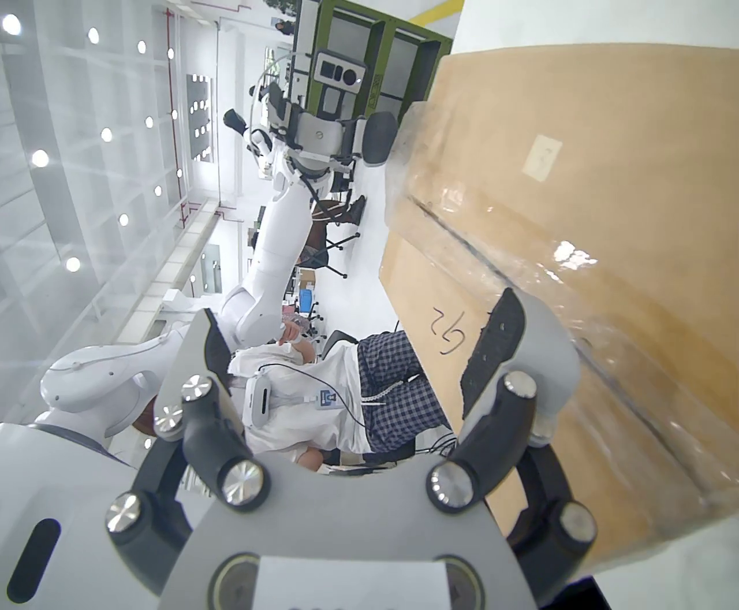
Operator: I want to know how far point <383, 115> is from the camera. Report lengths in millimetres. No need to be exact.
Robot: approx. 305 mm
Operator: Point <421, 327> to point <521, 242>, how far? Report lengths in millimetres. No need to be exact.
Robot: approx. 132 mm
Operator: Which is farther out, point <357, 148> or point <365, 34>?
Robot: point <365, 34>
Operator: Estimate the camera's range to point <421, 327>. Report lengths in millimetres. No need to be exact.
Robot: approx. 265 mm
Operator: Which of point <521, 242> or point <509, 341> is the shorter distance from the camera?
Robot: point <509, 341>
